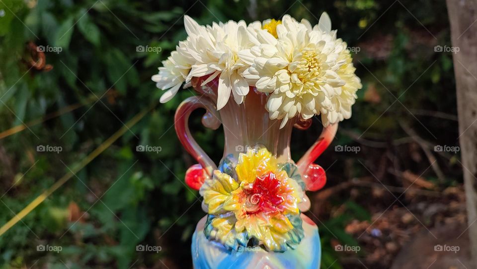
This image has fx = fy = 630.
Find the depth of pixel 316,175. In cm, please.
49.3 centimeters.
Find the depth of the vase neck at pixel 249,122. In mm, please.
478 millimeters.
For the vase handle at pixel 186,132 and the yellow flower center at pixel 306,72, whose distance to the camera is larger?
The vase handle.
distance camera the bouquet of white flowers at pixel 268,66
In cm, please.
43.2 centimeters.
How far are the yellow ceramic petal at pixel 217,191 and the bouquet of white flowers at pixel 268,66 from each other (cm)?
10.1 centimeters.
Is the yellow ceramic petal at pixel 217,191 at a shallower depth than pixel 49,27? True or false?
True.
